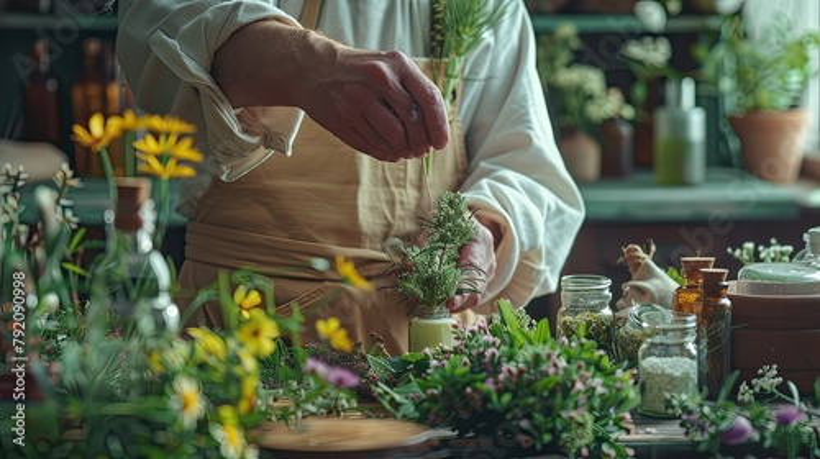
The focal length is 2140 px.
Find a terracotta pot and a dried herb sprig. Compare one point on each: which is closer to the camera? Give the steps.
Terracotta pot: at (771, 143), depth ≈ 353.5 cm
Dried herb sprig: at (437, 258), depth ≈ 198.8 cm
Comparison: 198.8 < 353.5
Answer: dried herb sprig
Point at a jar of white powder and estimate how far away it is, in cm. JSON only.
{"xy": [668, 364], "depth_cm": 181.4}
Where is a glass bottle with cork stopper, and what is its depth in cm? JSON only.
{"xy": [133, 264], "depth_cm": 173.3}
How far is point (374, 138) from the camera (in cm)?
193.0
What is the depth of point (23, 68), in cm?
356.6
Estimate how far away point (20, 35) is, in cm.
356.6
